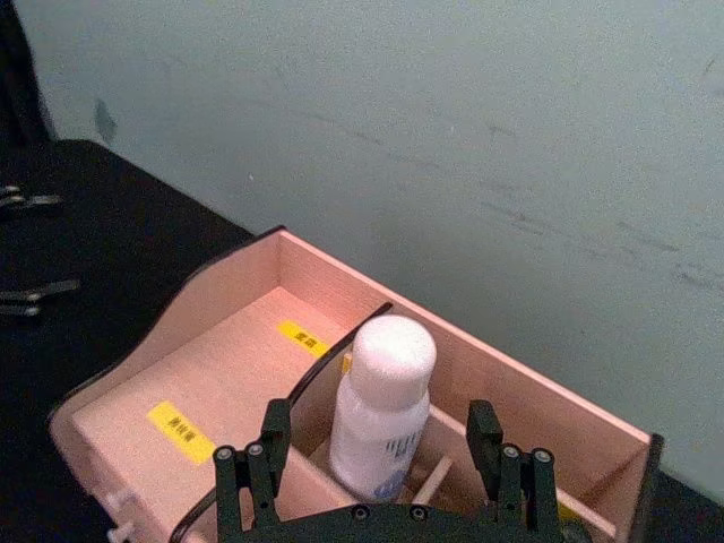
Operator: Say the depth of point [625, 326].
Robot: 337 millimeters.
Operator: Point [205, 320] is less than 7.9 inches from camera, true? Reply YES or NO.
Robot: NO.
